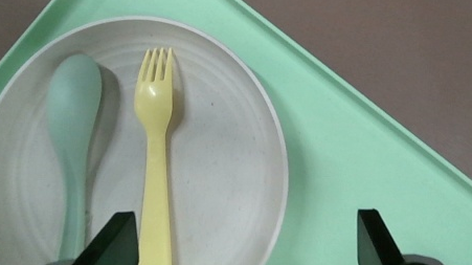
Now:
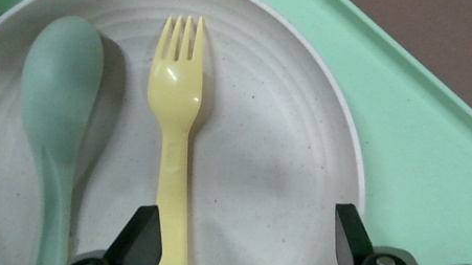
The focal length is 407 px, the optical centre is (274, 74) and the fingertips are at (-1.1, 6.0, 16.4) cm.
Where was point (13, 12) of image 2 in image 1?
[36, 56]
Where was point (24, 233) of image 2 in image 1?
[54, 212]
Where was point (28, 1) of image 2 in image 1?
[47, 47]
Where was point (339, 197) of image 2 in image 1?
[275, 174]
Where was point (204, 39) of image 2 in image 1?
[174, 64]
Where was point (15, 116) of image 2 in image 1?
[43, 128]
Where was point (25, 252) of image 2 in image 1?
[55, 226]
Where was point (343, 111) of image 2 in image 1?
[270, 110]
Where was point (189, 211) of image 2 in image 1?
[169, 190]
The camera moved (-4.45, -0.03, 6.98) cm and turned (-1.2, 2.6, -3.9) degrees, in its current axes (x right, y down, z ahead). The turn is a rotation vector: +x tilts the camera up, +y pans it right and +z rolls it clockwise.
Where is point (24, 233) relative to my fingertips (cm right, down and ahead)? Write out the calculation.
Match in image 1: (54, 212)
Lens distortion: small
Corrected for the turn = (54, 212) rotated by (1.2, -2.6, 3.9) degrees = (22, 190)
Parallax in y = 190 - 233 = -43 px
Pixels from centre = 190 - 74 = 116 px
Depth = (focal length × move down - pixels from centre × move ahead) / parallax = (407 × (-0.03) - 116 × 6.98) / (-43) = (-12.21 - 809.68) / (-43) = -821.89 / (-43) = 19.1 cm
Right of the camera ≈ -11.9 cm
Down from the camera ≈ 7.5 cm
Offset = (right, down, depth) - fingertips = (-11.9, 7.5, 19.1) - (-1.1, 6.0, 16.4) = (-10.8, 1.5, 2.7) cm
Would closing now pinch that exact spot? no
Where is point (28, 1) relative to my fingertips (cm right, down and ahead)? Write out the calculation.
Match in image 1: (47, 47)
Lens distortion: small
Corrected for the turn = (47, 47) rotated by (1.2, -2.6, 3.9) degrees = (24, 21)
Parallax in y = 21 - 1 = 20 px
Pixels from centre = 21 - 74 = -53 px
Depth = (focal length × move down - pixels from centre × move ahead) / parallax = (407 × (-0.03) - (-53) × 6.98) / 20 = (-12.21 - (-369.94)) / 20 = 357.73 / 20 = 17.9 cm
Right of the camera ≈ -11.0 cm
Down from the camera ≈ -3.3 cm
Offset = (right, down, depth) - fingertips = (-11.0, -3.3, 17.9) - (-1.1, 6.0, 16.4) = (-9.9, -9.3, 1.5) cm
Would closing now pinch that exact spot? no
